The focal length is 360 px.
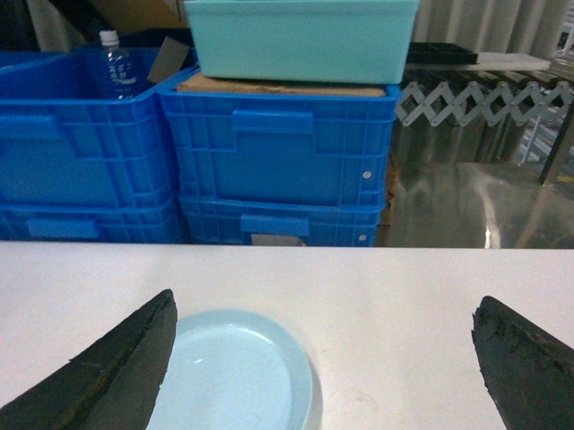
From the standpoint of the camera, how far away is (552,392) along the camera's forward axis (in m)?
0.073

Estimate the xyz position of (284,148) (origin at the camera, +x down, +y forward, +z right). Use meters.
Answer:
(-0.100, 0.488, -0.011)

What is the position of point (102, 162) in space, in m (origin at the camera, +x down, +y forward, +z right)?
(-0.079, 0.477, -0.253)

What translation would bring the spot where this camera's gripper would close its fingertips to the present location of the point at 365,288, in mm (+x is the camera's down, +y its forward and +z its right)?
(61, 358, 83)

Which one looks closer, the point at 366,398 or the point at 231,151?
the point at 366,398

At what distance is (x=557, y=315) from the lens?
42.4cm

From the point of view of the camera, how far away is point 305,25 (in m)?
0.475

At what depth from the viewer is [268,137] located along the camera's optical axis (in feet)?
1.579

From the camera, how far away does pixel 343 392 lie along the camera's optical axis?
0.332m

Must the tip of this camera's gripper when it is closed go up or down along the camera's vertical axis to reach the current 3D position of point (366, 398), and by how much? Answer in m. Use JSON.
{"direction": "down", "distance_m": 0.139}

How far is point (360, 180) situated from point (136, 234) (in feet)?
1.121

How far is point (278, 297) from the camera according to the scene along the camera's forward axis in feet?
1.452

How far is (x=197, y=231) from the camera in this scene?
0.577m

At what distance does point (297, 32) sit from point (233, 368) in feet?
1.392

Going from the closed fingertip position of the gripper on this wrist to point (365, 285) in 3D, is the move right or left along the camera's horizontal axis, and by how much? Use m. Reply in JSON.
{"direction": "right", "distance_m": 0.084}

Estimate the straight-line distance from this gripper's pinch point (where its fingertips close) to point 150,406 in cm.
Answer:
5.1

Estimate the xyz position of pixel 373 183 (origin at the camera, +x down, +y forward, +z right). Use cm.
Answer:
(-5.5, 51.0, 11.4)

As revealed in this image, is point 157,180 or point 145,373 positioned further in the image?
point 157,180

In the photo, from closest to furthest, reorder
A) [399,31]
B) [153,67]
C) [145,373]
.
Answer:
[145,373] → [399,31] → [153,67]

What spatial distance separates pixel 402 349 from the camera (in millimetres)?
376

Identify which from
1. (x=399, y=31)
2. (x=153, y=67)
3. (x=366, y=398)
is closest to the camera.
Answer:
(x=366, y=398)

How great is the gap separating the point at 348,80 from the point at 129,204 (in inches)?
14.08

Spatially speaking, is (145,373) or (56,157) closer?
(145,373)

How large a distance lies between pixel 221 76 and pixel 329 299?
1.183 feet

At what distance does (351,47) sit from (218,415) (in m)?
0.459

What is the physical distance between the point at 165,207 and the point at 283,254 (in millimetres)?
188

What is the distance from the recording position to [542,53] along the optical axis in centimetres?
118.7
